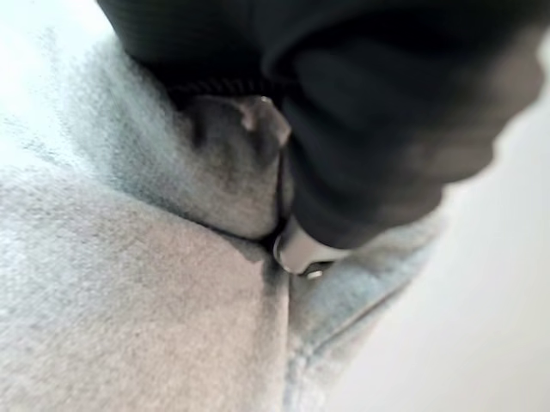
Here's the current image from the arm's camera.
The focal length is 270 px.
Find the distance between pixel (280,257) and the camera. Report lengths in millimeters. Answer in a sentence.

Pixel (280,257) sits 104 millimeters from the camera.

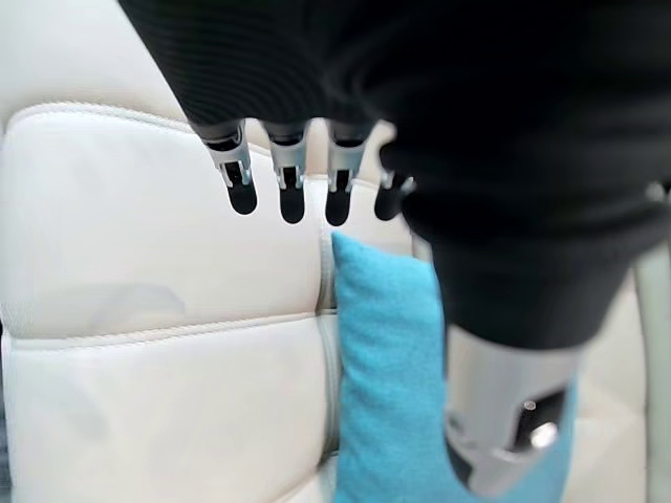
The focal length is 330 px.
Find the distance between pixel (611,17) and the camera. Report lengths in millimeters. Answer in a sentence.

Pixel (611,17) sits 40 millimeters from the camera.

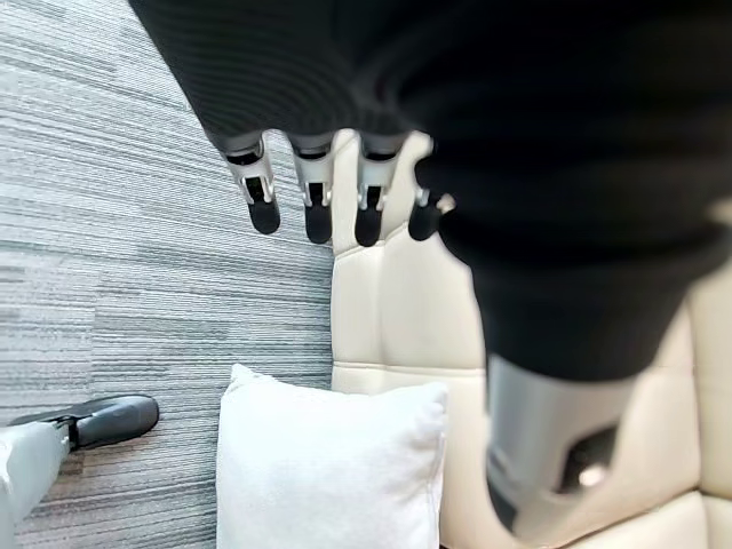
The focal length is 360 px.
Find the distance between pixel (324,173) and the camera. Report lengths in millimeters. Answer in a sentence.

Pixel (324,173) sits 155 millimeters from the camera.

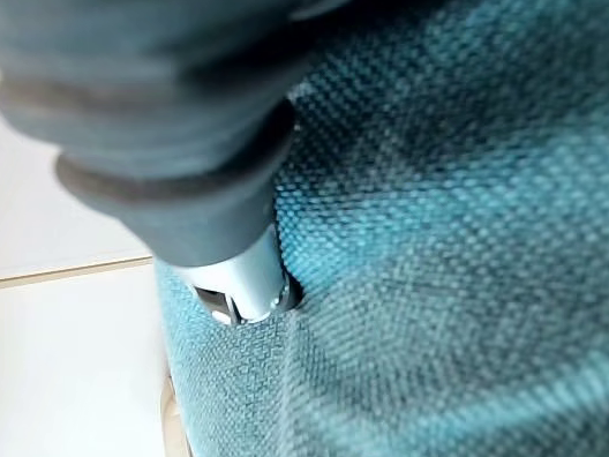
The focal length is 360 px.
Find the distance between pixel (442,14) and the camera. Report lengths in millimeters. Answer in a sentence.

Pixel (442,14) sits 65 millimeters from the camera.

